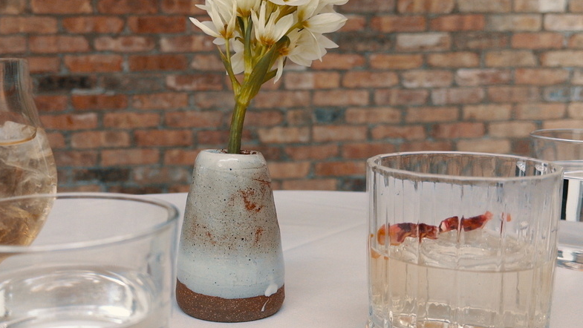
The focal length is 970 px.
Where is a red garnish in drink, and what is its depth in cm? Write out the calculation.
Position in the image: (430, 230)
Endpoints: (377, 237), (490, 217)
Span in the image = sqrt((490 - 377)^2 + (237 - 217)^2) = 115 px
True span ≈ 5.1 cm
Distance from the camera = focal length * true span / span in the image = 970 * 5.1 / 115 = 43.0 cm
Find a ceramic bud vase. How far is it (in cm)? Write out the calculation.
Position in the image: (229, 242)
Endpoints: (229, 154), (231, 321)
Span in the image = sqrt((231 - 229)^2 + (321 - 154)^2) = 167 px
True span ≈ 8.8 cm
Distance from the camera = focal length * true span / span in the image = 970 * 8.8 / 167 = 51.1 cm
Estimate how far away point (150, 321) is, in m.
0.359
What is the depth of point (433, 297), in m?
0.429
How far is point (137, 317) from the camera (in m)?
0.354
